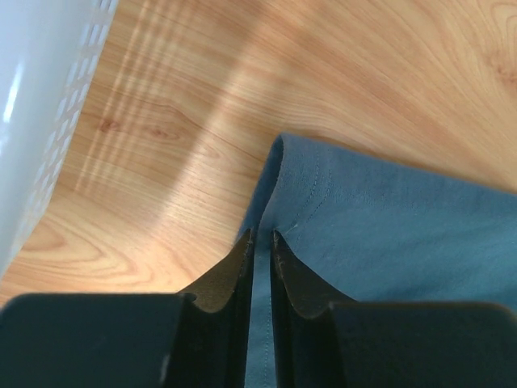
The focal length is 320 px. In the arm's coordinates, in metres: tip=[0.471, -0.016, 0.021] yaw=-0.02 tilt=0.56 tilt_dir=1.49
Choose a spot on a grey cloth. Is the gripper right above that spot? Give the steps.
Grey cloth: pixel (386, 230)
Where the gripper would land: (261, 233)
Error right in the picture ≈ 0.063 m
Error up in the picture ≈ 0.001 m
Picture right, in the arm's axes = (cos(yaw), sin(yaw)) = (cos(-0.02), sin(-0.02)) = (1.000, -0.020)
Picture up, in the arm's axes = (-sin(yaw), cos(yaw)) = (0.020, 1.000)
Move = error right × picture right + error up × picture up = 0.063 × (1.000, -0.020) + 0.001 × (0.020, 1.000) = (0.063, 0.000) m
New position = tip + move = (0.471, -0.016) + (0.063, 0.000) = (0.534, -0.016) m
Length of the move = √(0.063² + 0.000²) = 0.063 m
Lined up (within 0.02 m)? 0.063 ≥ 0.02, so no
